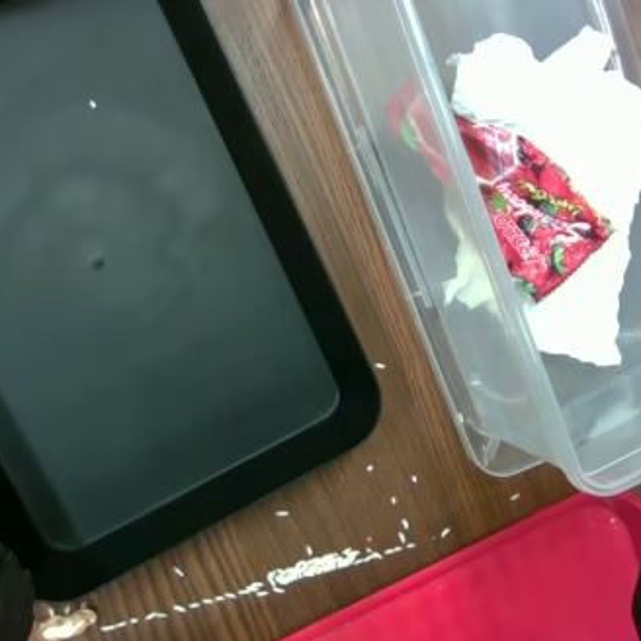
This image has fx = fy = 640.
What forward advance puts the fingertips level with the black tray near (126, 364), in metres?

0.210

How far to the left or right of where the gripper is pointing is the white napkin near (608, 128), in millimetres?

right 148

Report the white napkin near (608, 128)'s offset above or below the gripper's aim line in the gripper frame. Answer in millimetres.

up 32

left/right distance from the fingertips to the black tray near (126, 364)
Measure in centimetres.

left 10.3

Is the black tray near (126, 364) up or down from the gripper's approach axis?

down

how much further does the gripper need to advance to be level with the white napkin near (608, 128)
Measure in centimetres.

28.7

